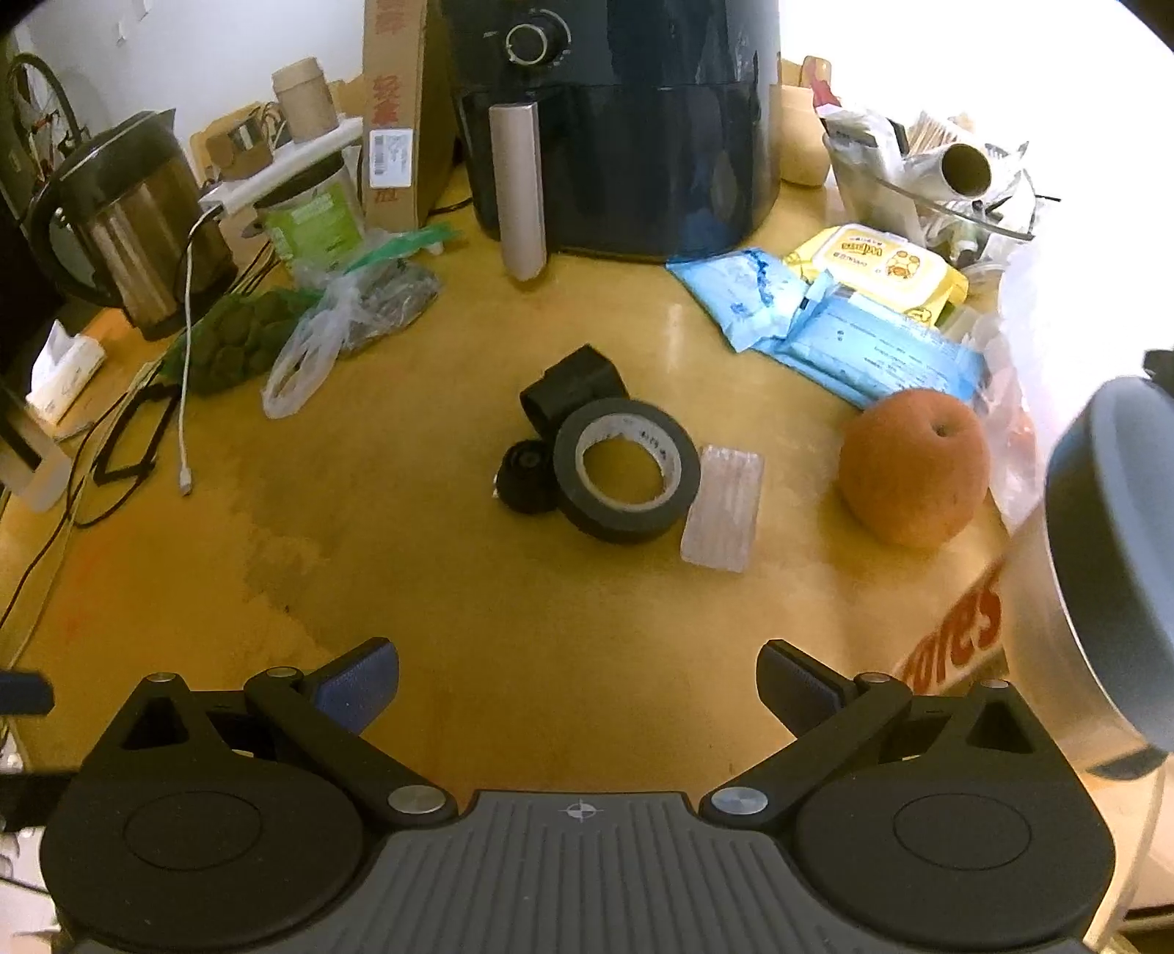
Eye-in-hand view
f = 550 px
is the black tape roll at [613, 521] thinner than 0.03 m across nope
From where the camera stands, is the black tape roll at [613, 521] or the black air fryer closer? black tape roll
